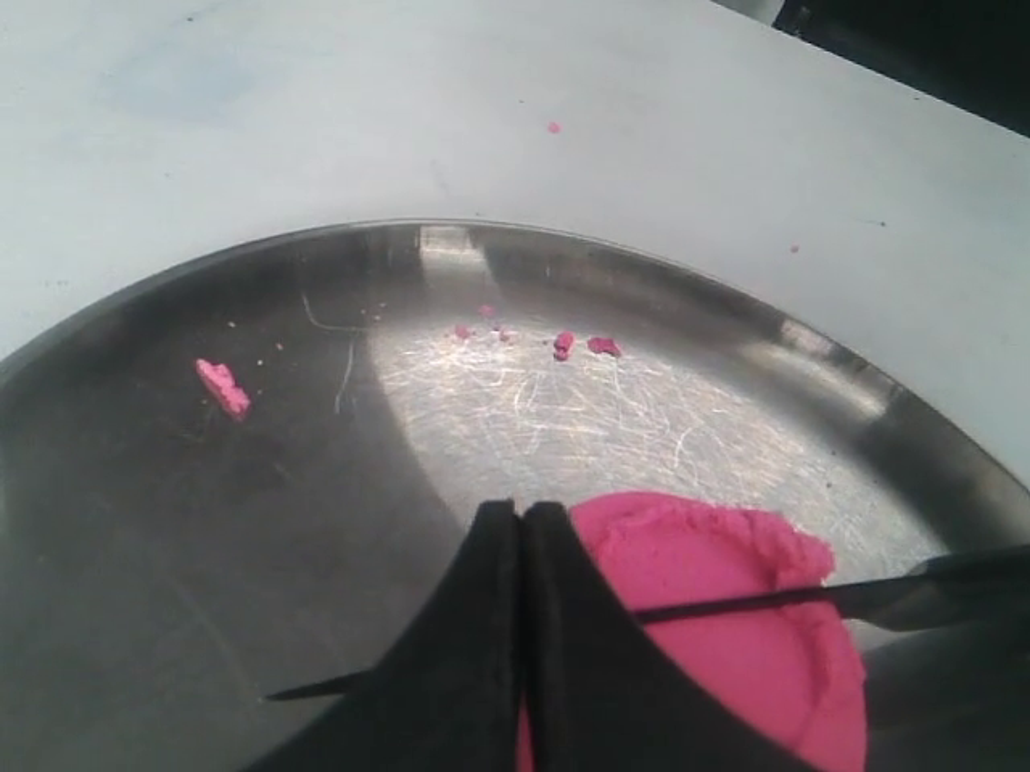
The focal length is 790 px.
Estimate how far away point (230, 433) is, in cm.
16.5
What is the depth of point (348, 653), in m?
0.14
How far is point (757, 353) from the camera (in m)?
0.24
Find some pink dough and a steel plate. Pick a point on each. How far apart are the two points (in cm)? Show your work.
Pink dough: pixel (216, 377), depth ~ 17.1 cm
Steel plate: pixel (198, 562), depth ~ 14.5 cm
Offset in the image plane ~ 3.3 cm
Depth offset = 17.1 - 14.5 = 2.6 cm
Straight-line distance = sqrt(offset in the image plane**2 + depth offset**2) = sqrt(3.3**2 + 2.6**2) = 4.2 cm
